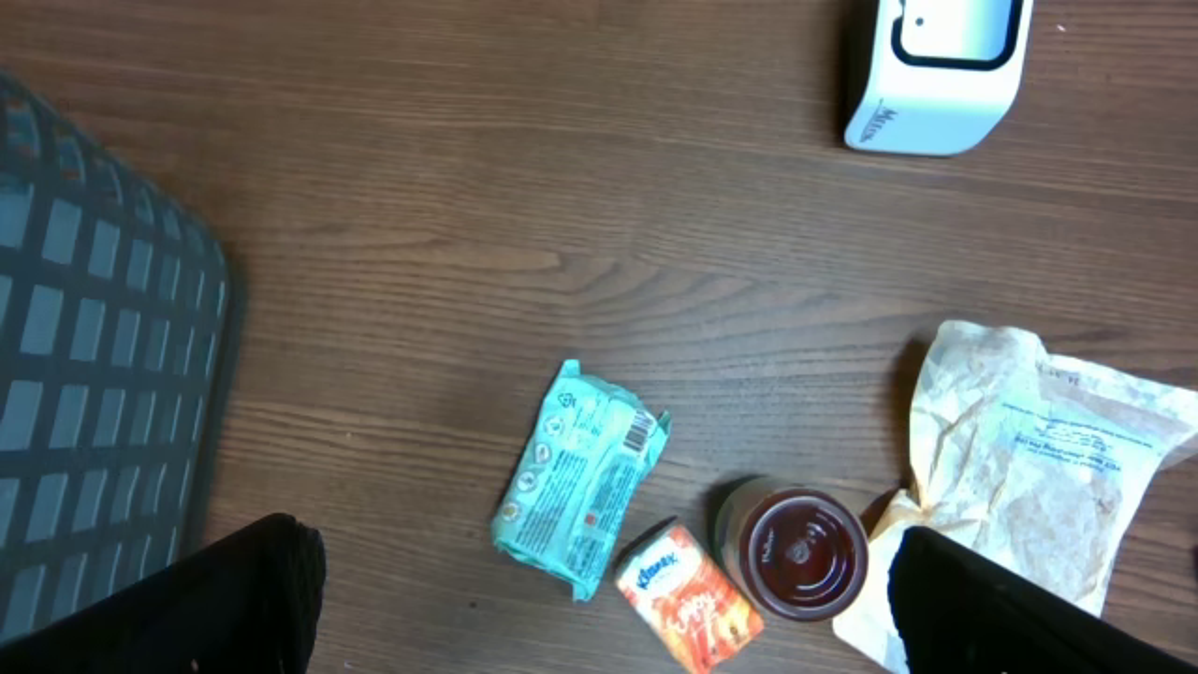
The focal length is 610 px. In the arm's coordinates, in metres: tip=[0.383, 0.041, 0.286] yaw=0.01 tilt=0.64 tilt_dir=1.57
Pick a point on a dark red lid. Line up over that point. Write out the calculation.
Dark red lid: pixel (805, 549)
Spot straight below the gripper: (594, 478)
Error right in the image ≈ 0.104 m
Error up in the image ≈ -0.030 m
Image right, in the arm's axes = (cos(yaw), sin(yaw)) = (cos(0.01), sin(0.01)) = (1.000, 0.010)
Image up, in the arm's axes = (-sin(yaw), cos(yaw)) = (-0.010, 1.000)
Move = error right × image right + error up × image up = 0.104 × (1.000, 0.010) + (-0.030) × (-0.010, 1.000) = (0.104, -0.029) m
Goal = tip + move = (0.383, 0.041) + (0.104, -0.029) = (0.487, 0.012) m
Distance to move = √(0.104² + (-0.029)²) = 0.108 m
Lined up before the move (within 0.02 m)? 0.108 ≥ 0.02, so no
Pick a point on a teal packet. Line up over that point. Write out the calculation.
Teal packet: pixel (596, 442)
Spot straight below the gripper: (594, 478)
Error right in the image ≈ 0.001 m
Error up in the image ≈ 0.021 m
Image right, in the arm's axes = (cos(yaw), sin(yaw)) = (cos(0.01), sin(0.01)) = (1.000, 0.010)
Image up, in the arm's axes = (-sin(yaw), cos(yaw)) = (-0.010, 1.000)
Move = error right × image right + error up × image up = 0.001 × (1.000, 0.010) + 0.021 × (-0.010, 1.000) = (0.001, 0.021) m
Goal = tip + move = (0.383, 0.041) + (0.001, 0.021) = (0.384, 0.062) m
Distance to move = √(0.001² + 0.021²) = 0.021 m
Lined up before the move (within 0.02 m)? 0.021 ≥ 0.02, so no
